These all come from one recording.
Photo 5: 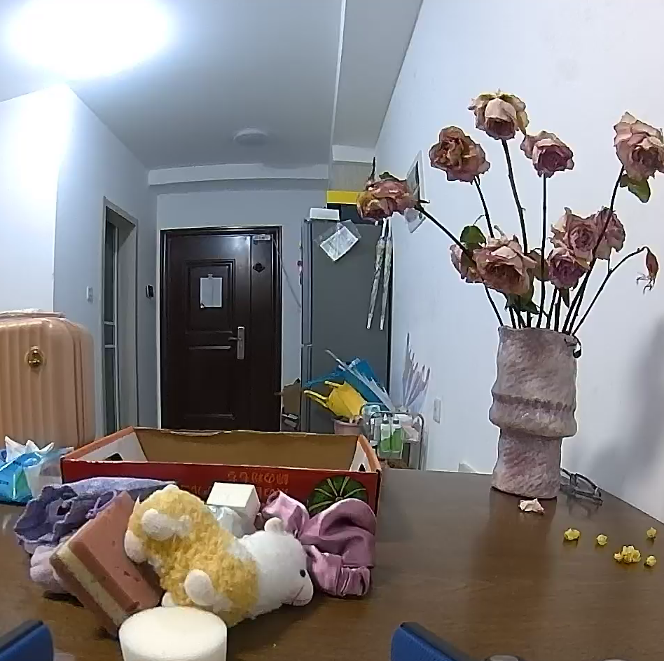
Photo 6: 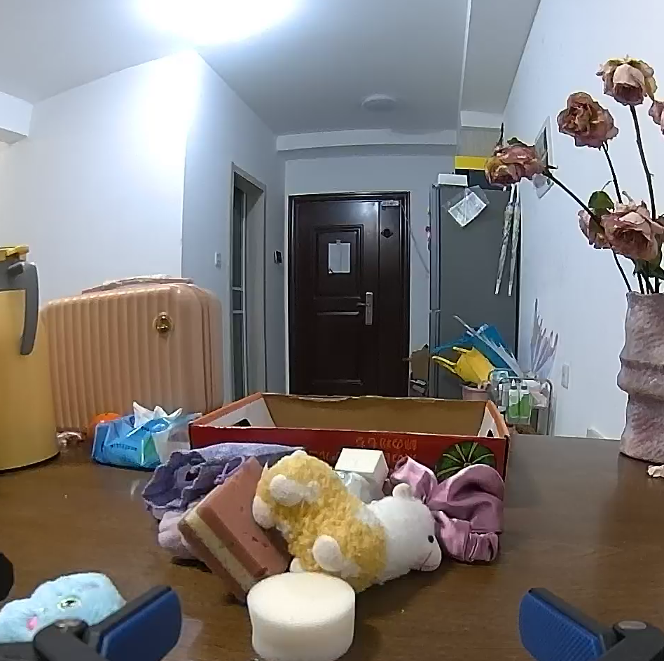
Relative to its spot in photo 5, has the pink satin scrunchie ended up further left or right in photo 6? right
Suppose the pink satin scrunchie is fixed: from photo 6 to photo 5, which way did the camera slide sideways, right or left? right
